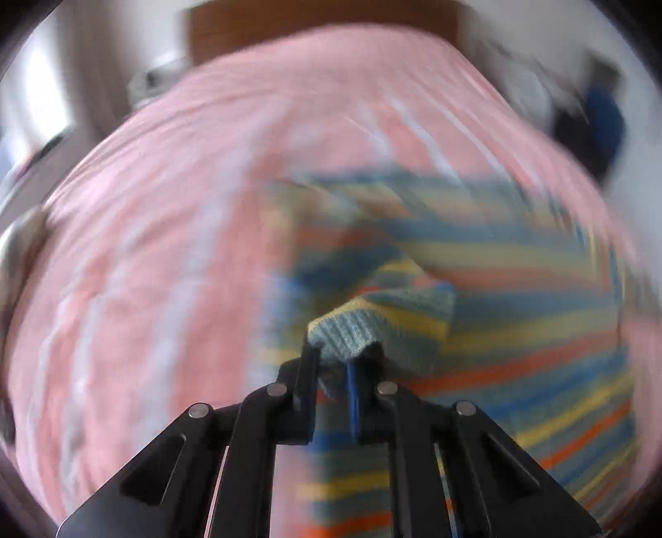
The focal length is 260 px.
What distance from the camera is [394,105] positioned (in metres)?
0.453

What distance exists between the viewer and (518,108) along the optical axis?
87.3 centimetres

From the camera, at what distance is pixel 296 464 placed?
113 millimetres

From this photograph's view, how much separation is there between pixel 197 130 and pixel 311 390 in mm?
514

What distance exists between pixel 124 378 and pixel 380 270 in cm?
22.2

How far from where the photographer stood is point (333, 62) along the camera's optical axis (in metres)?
0.829

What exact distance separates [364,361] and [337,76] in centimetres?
87.6

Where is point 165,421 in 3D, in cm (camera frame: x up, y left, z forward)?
(-10.1, 11.0, 12.3)

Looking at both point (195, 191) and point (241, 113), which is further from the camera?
point (241, 113)

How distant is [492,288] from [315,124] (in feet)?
1.170

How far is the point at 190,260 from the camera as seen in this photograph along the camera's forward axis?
0.201 metres

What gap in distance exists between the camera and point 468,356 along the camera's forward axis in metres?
0.146

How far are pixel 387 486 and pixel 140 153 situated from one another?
24.01 inches

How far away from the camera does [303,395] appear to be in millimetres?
75

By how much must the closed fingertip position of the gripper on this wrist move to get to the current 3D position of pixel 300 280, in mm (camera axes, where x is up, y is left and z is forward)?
(28, 21, 56)

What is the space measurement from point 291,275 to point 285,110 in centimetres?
39.7

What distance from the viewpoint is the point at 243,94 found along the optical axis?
54.2cm

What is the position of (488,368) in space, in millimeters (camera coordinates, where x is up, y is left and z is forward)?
(-66, -108, 139)

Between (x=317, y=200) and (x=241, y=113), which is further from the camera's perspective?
(x=241, y=113)

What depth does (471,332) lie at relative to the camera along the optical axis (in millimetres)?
156

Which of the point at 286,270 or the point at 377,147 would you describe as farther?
the point at 377,147

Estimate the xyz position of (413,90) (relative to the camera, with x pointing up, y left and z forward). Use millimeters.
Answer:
(521, -245, 568)

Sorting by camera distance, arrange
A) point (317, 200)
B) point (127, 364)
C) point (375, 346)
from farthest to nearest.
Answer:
point (317, 200)
point (127, 364)
point (375, 346)

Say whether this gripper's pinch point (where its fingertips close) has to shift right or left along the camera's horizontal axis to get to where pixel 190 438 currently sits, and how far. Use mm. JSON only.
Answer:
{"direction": "left", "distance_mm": 38}

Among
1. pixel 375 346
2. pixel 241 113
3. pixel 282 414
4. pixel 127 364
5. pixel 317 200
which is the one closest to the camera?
pixel 282 414

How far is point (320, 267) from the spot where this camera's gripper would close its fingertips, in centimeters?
7.4

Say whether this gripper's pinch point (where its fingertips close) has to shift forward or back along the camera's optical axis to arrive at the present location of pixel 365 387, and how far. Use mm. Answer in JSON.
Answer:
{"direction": "back", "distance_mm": 50}
